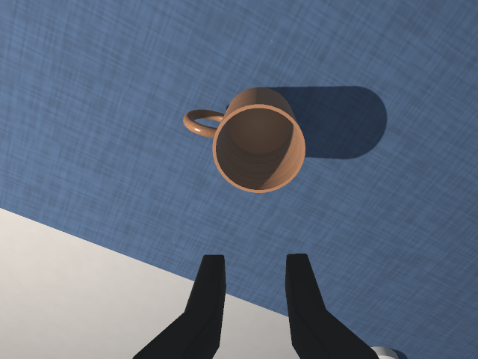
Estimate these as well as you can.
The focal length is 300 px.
How far do I need to slide sideways to line up with pixel (176, 151)?
left: 10.0 centimetres
I wonder which is closer to the gripper fingertips, the mug near (254, 140) or pixel (24, 212).
the mug near (254, 140)
Ignoring left-right and up-down, how far ahead of the fingers along the approach axis is pixel (176, 151)?
26.5 centimetres
